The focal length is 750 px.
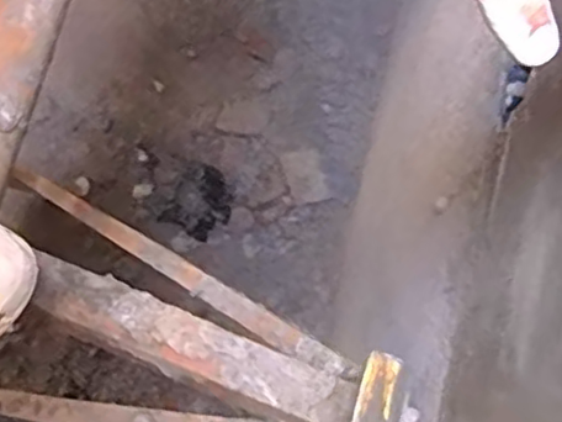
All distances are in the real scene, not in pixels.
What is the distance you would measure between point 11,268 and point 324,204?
1.584 metres

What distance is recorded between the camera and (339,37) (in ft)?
7.008

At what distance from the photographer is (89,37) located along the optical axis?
210.0 cm

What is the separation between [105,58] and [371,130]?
0.770 metres

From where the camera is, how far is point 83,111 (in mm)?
2054

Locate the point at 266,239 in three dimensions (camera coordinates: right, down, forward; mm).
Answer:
(-37, 76, 1980)

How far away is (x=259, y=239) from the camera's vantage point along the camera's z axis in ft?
6.490

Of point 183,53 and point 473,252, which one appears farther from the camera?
point 183,53

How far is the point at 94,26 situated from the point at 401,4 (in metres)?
0.860

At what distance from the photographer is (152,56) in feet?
6.983

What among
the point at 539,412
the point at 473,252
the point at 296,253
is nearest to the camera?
the point at 539,412

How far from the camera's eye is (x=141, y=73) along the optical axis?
2.109 meters

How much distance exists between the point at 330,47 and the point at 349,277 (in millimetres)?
665

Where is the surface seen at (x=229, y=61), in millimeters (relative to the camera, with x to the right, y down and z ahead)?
(-146, -428, 2147)

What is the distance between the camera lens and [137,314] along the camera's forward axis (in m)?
0.563

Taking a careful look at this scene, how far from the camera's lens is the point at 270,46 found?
215.3cm

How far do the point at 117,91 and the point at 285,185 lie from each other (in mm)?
536

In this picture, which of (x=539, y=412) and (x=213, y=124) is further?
(x=213, y=124)

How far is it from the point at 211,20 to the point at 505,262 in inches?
73.83

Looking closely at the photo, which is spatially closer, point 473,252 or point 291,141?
point 473,252

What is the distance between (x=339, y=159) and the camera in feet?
6.741

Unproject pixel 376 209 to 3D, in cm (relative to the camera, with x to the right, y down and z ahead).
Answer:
(25.2, -0.5, 198.7)

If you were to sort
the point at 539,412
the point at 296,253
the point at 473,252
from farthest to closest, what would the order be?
the point at 296,253
the point at 473,252
the point at 539,412
